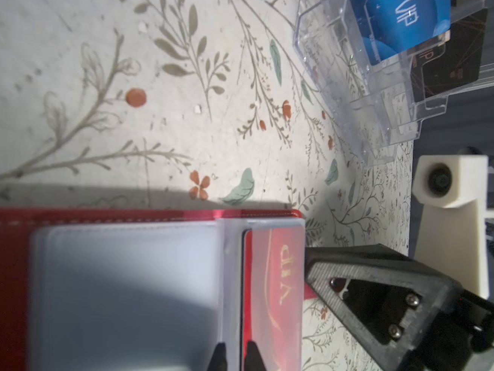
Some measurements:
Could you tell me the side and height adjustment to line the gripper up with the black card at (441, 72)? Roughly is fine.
20 centimeters right / 9 centimeters up
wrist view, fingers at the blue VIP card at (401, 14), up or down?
up
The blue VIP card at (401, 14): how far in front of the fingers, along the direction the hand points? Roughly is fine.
16 centimeters
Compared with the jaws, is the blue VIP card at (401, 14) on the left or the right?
right
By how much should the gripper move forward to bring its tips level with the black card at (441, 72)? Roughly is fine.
21 centimeters
